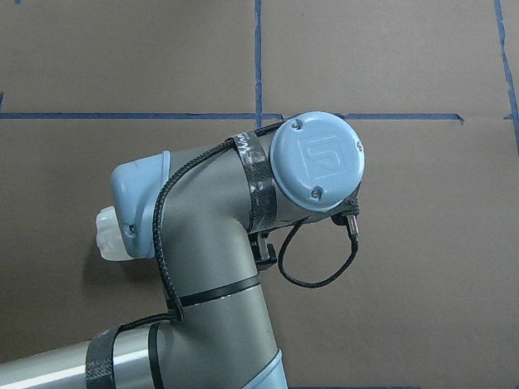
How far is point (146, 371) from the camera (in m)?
0.422
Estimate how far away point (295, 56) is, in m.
0.937
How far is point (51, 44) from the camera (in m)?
0.938
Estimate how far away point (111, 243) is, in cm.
76.5
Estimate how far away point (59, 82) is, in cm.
91.2
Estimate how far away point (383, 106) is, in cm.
90.3
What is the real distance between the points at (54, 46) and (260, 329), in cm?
69.0
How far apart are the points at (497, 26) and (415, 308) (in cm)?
49.5
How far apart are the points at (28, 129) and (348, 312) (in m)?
0.551
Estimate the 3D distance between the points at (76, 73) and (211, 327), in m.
0.635
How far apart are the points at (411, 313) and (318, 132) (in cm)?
43.7
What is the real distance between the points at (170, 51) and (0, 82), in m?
0.271
